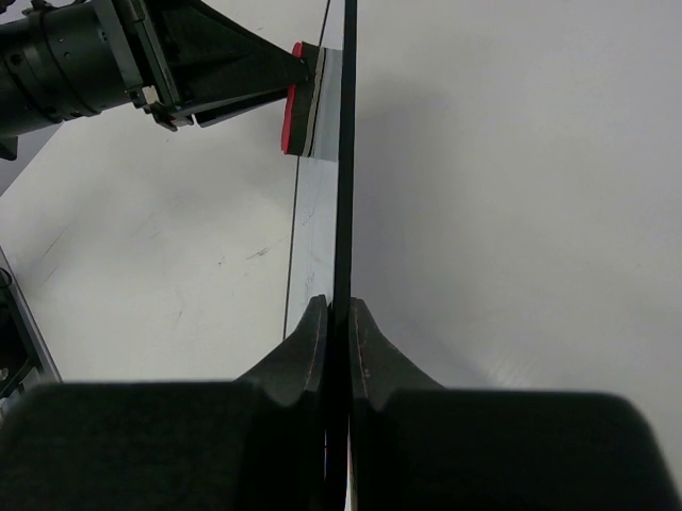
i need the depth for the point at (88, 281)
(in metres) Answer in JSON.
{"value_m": 0.465}
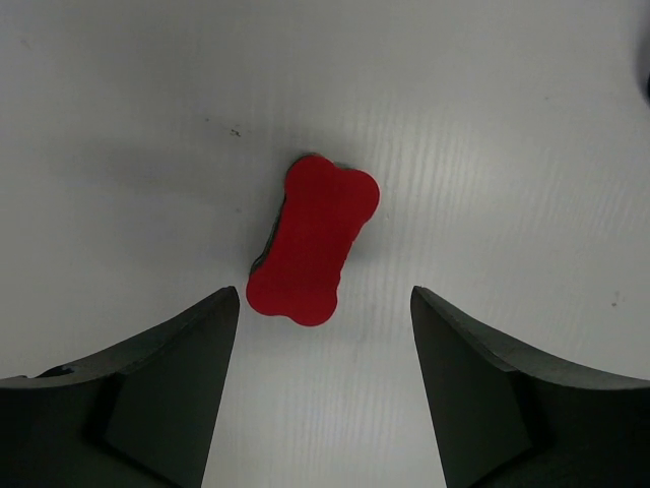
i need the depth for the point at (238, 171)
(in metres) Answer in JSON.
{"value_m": 0.170}
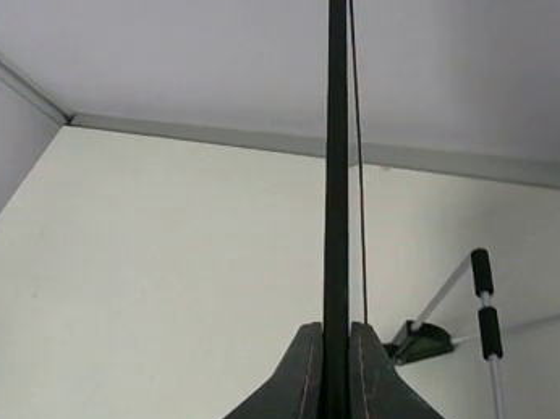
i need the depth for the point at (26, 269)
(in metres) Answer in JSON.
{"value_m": 0.889}
